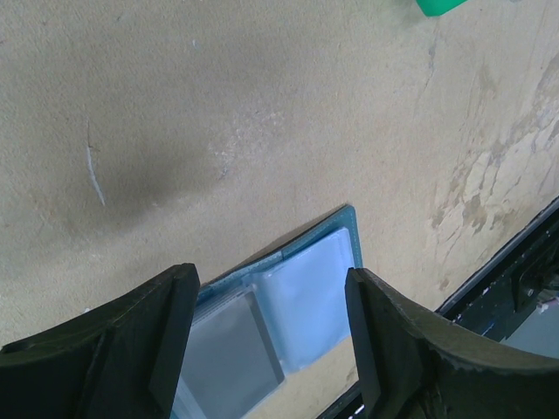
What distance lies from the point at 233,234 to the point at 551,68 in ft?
1.005

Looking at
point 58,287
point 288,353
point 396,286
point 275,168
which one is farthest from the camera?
point 396,286

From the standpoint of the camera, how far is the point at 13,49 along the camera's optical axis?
128mm

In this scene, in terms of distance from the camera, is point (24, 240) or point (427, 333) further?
point (24, 240)

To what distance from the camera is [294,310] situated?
0.764 ft

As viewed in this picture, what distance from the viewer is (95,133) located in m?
0.150

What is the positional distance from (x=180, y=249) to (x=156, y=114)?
0.218ft

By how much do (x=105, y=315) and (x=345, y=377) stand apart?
26.9cm

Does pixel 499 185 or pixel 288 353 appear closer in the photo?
pixel 288 353

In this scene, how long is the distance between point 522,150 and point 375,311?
0.311 metres

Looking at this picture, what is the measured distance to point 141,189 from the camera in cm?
16.8

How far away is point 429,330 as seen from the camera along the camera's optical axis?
0.082m

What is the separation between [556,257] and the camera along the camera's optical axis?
435 mm

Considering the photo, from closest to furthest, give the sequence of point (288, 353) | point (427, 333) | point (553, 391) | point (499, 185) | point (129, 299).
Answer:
point (553, 391) → point (427, 333) → point (129, 299) → point (288, 353) → point (499, 185)

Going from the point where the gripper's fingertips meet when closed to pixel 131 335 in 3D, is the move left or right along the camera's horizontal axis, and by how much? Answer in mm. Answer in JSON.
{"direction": "left", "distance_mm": 31}

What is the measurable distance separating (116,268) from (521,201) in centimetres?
37.5

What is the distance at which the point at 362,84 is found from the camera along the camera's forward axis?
0.691ft

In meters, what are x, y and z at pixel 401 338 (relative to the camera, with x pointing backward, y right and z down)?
(-0.081, 0.027, 0.028)

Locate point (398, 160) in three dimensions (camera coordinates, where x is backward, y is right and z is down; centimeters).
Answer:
(-24.9, 8.0, -3.3)

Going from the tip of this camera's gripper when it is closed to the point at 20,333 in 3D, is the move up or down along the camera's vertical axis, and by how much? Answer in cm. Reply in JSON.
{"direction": "down", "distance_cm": 2.8}

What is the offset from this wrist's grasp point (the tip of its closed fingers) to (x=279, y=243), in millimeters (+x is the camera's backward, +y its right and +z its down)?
(-73, 3, -5)

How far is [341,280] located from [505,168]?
198mm

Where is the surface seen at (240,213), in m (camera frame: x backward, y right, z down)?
(-0.199, -0.020, 0.002)

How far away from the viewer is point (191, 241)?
0.190 meters

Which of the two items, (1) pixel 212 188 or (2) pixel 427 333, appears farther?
(1) pixel 212 188

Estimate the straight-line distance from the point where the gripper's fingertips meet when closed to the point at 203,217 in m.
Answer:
0.057

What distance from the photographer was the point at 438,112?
0.253 metres
